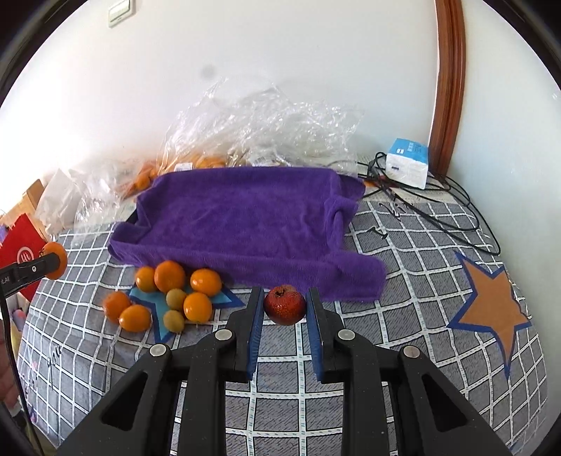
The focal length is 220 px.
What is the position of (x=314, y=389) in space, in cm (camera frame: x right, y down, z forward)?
(2.6, 13.2, 15.4)

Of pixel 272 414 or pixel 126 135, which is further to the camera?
pixel 126 135

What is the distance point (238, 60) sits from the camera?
1.120 feet

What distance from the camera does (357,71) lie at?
0.358 metres

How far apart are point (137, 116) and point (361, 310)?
63.6 centimetres

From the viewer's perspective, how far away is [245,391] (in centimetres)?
15.5

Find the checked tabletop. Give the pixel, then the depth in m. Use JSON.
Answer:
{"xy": [403, 266], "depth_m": 0.224}

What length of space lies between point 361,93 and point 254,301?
50.8 cm

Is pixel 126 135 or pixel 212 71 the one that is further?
pixel 126 135

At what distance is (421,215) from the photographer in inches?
12.14

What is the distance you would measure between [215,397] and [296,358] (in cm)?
15.1

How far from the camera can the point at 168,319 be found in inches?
7.45

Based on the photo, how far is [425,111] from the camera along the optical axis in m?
0.403

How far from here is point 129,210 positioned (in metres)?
0.368

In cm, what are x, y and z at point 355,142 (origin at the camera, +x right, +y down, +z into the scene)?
(17.4, -23.9, 47.7)

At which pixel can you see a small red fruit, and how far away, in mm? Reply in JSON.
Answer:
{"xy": [284, 304], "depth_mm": 106}

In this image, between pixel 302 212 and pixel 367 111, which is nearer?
pixel 302 212

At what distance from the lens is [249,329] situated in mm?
78

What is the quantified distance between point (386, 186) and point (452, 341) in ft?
0.932
